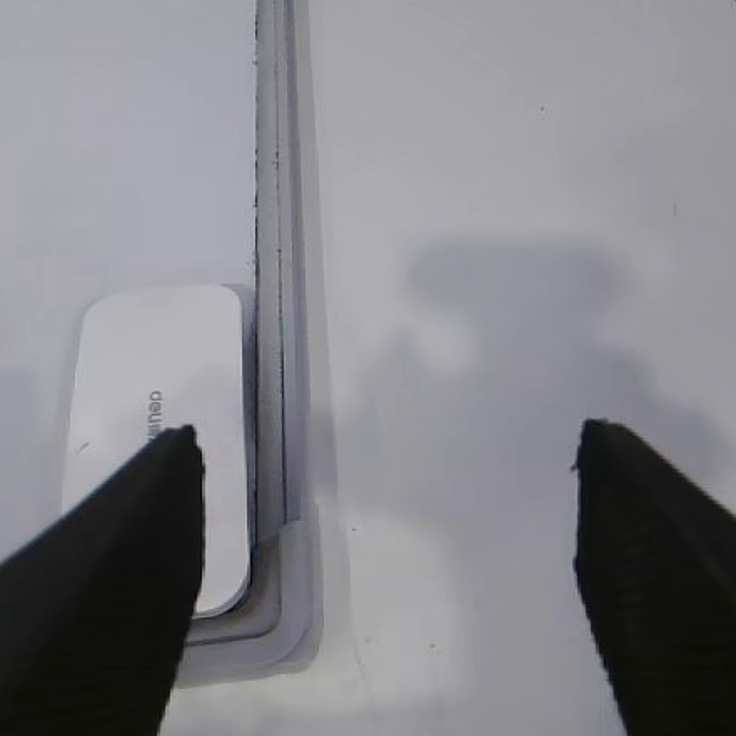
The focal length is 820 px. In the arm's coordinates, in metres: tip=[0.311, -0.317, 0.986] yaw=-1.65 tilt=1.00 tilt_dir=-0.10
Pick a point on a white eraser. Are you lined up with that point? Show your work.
White eraser: at (161, 361)
Where the gripper would land if it went straight down: (360, 683)
Gap right in the picture ~ -0.075 m
Gap up in the picture ~ 0.106 m
Picture right, in the arm's axes = (cos(yaw), sin(yaw)) = (cos(-1.65), sin(-1.65)) = (-0.079, -0.997)
Picture up, in the arm's axes = (-sin(yaw), cos(yaw)) = (0.997, -0.079)
Move = gap right * picture right + gap up * picture up = -0.075 * (-0.079, -0.997) + 0.106 * (0.997, -0.079) = (0.112, 0.066) m
Target = tip + move = (0.311, -0.317) + (0.112, 0.066) = (0.423, -0.251) m
Distance to move = sqrt(0.112**2 + 0.066**2) = 0.130 m
Lined up (within 0.02 m)? 0.130 >= 0.02, so no
